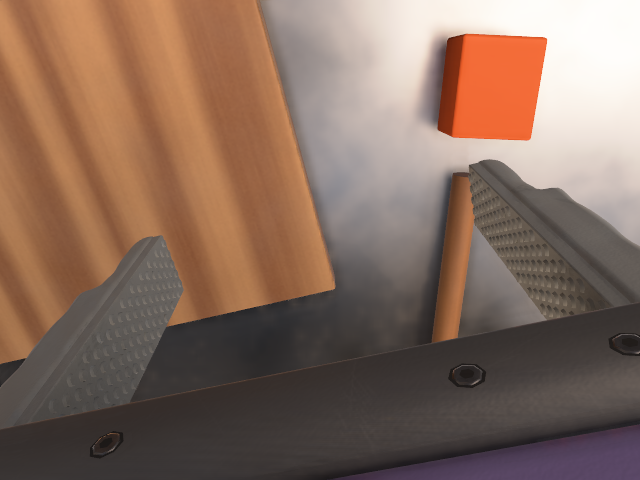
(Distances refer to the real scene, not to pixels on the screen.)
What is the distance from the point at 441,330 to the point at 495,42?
20.8cm

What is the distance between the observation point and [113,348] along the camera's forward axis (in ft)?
0.45

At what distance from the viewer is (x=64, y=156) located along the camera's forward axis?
0.34 m

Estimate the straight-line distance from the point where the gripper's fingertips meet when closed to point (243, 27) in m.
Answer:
0.18

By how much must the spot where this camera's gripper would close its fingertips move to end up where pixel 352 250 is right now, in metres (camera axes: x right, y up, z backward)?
(0.026, -0.012, -0.212)

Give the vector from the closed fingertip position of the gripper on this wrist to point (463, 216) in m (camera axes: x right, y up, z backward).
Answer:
(0.102, 0.013, -0.177)

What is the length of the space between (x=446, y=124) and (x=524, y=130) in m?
0.05

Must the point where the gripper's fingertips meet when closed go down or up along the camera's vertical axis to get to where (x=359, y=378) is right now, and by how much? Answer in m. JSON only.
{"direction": "down", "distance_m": 0.023}

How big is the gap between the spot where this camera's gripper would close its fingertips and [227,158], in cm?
17.7

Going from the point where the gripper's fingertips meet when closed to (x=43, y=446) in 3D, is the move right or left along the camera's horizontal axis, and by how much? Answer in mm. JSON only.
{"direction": "left", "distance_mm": 40}

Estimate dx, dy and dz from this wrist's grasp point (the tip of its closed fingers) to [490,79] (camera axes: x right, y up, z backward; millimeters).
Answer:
(102, 92, -119)

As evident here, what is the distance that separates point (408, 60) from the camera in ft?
1.11

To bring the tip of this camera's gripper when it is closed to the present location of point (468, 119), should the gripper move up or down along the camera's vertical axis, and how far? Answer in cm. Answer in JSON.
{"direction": "up", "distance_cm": 7.0}

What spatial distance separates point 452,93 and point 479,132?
0.03m

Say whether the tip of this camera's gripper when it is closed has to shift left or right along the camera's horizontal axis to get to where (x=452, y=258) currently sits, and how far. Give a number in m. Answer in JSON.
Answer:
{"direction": "right", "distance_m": 0.097}

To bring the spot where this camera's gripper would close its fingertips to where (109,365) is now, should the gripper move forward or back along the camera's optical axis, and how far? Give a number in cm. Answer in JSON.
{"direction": "back", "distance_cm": 5.3}

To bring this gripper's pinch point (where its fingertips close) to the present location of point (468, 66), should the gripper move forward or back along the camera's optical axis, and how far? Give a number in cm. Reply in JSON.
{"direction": "forward", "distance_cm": 11.6}

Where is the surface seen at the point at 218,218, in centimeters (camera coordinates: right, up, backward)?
(-7.2, 1.5, -36.2)

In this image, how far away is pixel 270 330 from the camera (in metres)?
0.43

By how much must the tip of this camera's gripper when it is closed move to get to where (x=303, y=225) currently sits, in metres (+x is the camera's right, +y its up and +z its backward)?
(-0.011, 0.007, -0.179)
